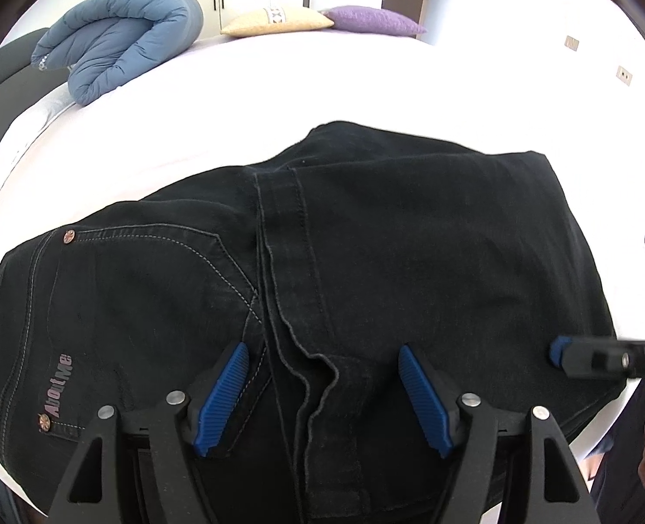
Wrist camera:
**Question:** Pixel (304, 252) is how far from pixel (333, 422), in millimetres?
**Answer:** About 78 millimetres

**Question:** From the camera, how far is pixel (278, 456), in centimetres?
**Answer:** About 9.5 centimetres

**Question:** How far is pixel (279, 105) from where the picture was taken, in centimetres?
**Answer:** About 28.5 centimetres

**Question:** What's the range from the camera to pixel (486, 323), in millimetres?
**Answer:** About 113 millimetres

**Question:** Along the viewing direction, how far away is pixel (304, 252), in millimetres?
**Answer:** About 127 millimetres

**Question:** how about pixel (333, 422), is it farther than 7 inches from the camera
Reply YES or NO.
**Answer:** NO

